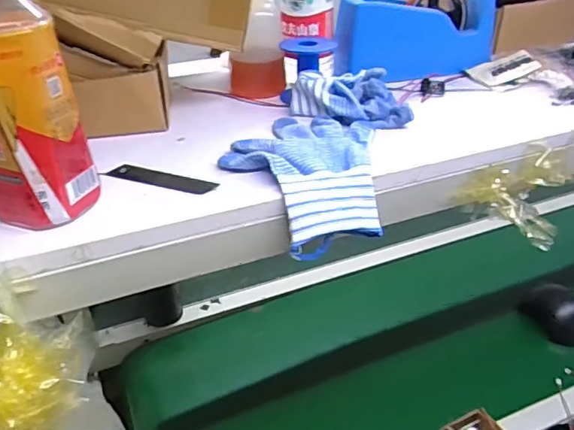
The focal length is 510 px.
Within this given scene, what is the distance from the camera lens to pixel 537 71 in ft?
2.033

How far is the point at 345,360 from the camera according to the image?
869mm

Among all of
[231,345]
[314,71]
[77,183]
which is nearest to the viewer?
[77,183]

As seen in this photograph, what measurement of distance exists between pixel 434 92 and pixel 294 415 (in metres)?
0.570

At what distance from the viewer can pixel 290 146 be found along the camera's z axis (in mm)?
453

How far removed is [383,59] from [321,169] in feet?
0.874

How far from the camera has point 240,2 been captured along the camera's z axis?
0.482 m

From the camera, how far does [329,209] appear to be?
419 mm

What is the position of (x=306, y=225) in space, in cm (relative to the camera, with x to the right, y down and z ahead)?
(1.6, 0.8, 41.3)

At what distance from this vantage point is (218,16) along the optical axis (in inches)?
18.83

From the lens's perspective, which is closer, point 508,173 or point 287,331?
point 508,173

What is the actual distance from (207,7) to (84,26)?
108mm

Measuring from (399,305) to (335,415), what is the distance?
0.954 ft

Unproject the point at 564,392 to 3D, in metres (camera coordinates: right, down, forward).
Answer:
(0.417, 0.266, 0.772)

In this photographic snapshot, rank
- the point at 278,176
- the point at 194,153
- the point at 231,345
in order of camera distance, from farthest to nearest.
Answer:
the point at 231,345 > the point at 194,153 > the point at 278,176

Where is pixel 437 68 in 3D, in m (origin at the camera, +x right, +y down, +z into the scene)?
(0.190, -0.186, 0.650)

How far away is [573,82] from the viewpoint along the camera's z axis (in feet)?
1.900

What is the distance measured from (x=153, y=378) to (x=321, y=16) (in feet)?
2.268

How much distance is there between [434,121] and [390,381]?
0.492 m

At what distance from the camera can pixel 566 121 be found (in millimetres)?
533

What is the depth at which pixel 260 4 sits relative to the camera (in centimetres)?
55.6

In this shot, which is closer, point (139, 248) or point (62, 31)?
point (139, 248)
